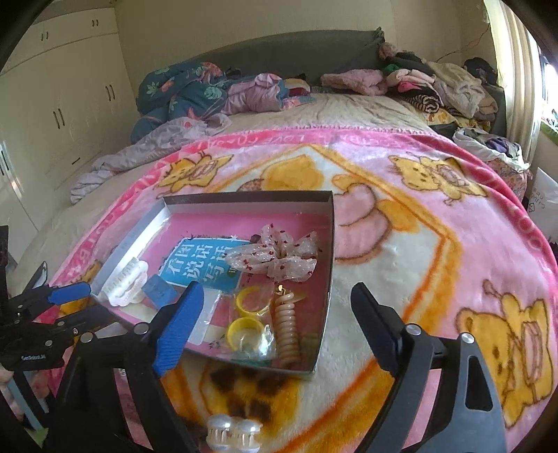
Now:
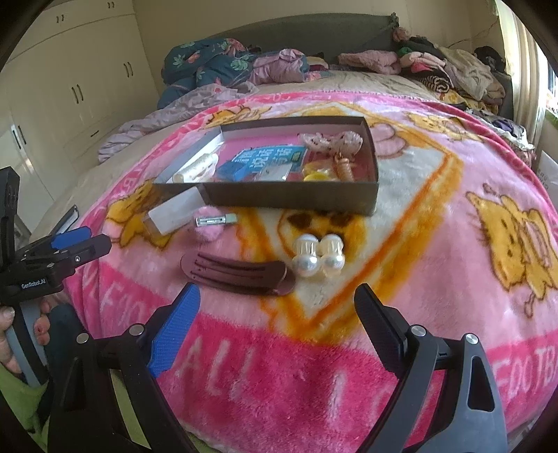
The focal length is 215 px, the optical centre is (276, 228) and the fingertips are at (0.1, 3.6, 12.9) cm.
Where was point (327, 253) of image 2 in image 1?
[238, 445]
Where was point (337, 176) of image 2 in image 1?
[272, 324]
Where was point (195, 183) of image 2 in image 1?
[117, 315]
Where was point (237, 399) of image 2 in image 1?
out of view
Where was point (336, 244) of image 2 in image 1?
[248, 438]
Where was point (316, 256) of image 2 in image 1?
[227, 444]
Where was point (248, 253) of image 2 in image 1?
[173, 404]
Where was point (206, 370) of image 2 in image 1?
out of view
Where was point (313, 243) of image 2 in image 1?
[224, 431]
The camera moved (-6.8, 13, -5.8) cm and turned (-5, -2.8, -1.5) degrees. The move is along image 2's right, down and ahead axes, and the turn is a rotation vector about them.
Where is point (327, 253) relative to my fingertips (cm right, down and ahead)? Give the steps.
In image 1: (238, 445)
Lens distortion: too large to triangulate
Depth: about 16.7 cm
Right of the camera = (x - centre x) * depth / focal length = (327 - 276) * 16.7 / 215 = 4.0 cm
Down from the camera = (y - centre y) * depth / focal length = (253 - 228) * 16.7 / 215 = 1.9 cm
From the fingertips = (right, down, depth) - fingertips = (4.0, 1.9, 16.7) - (0.1, 3.6, 12.9) = (3.9, -1.7, 3.8) cm
Between the fingers? no
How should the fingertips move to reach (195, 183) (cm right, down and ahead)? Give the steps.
In image 1: (117, 315)
Lens distortion: too large to triangulate
Depth: about 24.3 cm
Right of the camera: about -9.8 cm
Down from the camera: about -5.5 cm
From the fingertips = (right, down, depth) - fingertips = (-9.8, -5.5, 24.3) - (0.1, 3.6, 12.9) = (-9.9, -9.1, 11.4) cm
Between the fingers? no
